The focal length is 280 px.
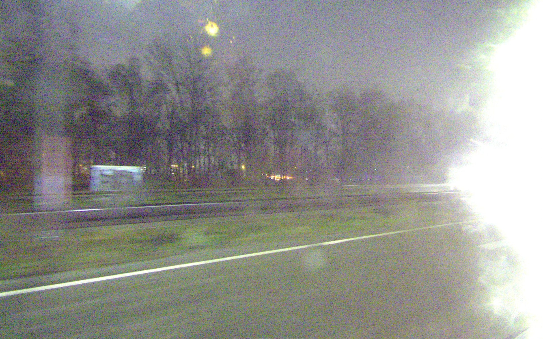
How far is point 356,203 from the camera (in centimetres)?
838

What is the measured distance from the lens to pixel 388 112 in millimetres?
31972

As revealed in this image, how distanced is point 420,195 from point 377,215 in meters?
2.74

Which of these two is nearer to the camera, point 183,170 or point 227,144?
point 183,170

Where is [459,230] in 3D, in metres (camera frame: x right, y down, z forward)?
(4.64, 1.41, 6.97)

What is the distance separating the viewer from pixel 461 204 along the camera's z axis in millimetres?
11347

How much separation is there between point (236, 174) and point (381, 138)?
17.2 metres

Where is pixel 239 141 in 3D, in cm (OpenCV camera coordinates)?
(-278, -232, 2260)

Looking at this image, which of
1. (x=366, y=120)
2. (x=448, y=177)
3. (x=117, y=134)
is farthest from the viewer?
(x=448, y=177)

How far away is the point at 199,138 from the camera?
45.8m

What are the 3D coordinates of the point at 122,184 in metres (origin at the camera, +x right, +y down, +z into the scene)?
(-8.15, 0.68, 14.98)

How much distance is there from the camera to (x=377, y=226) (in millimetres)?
7310

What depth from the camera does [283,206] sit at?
7005mm

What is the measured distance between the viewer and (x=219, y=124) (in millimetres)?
25096

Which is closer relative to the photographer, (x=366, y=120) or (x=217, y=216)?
(x=217, y=216)

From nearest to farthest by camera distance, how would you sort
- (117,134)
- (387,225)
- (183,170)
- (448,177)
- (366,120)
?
(387,225) < (183,170) < (117,134) < (366,120) < (448,177)

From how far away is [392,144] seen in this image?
104 feet

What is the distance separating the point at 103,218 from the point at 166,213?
1.08 metres

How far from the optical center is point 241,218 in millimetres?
7031

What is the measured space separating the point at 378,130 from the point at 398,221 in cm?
2780

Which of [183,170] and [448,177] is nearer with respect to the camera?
[183,170]

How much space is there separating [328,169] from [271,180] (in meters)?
8.42

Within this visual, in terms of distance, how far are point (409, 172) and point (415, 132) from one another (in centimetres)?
490
